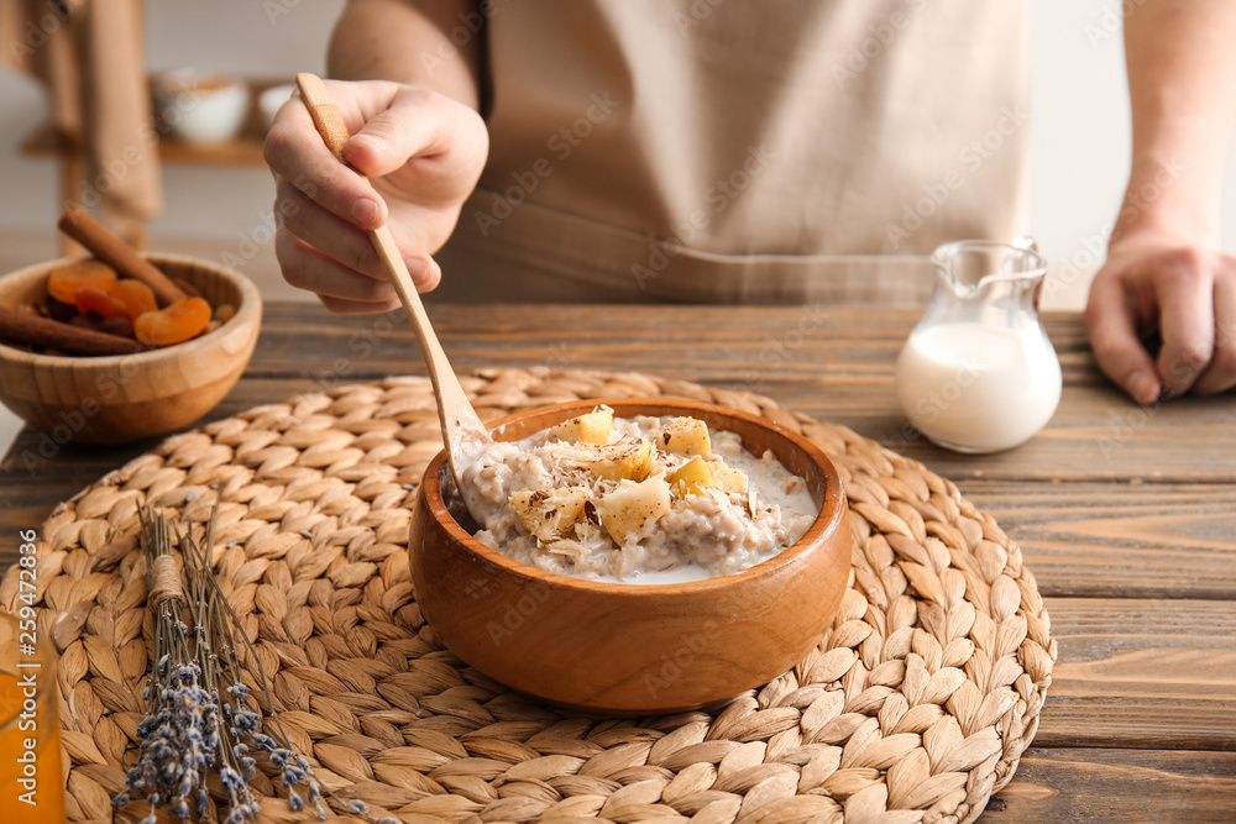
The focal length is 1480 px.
Prompt: width of the glass pitcher? In centimetres, please. Just the number.
Response: 7.0

Prompt: Ranking the dried apricot at x=173, y=323 and the apple piece at x=550, y=510 by distance from the camera, which comes out farther?
Response: dried apricot

Prompt: Say which is more distant from the camera: the cinnamon stick at x=118, y=255 or the wooden spoon.
Response: cinnamon stick

Prompt: What distance is the glass pitcher from the camera at? In centimetres, please. Just the number.
Response: 68.5

Prompt: What's the distance to the small wooden bowl at x=634, y=617 from the camera position? In centimetres, please. Just the number.
Response: 47.5

Prompt: Teleop here, how wide is the apple piece at x=550, y=510 so I can set the jaws? In centimetres, please. Just the number.
Response: 2.3

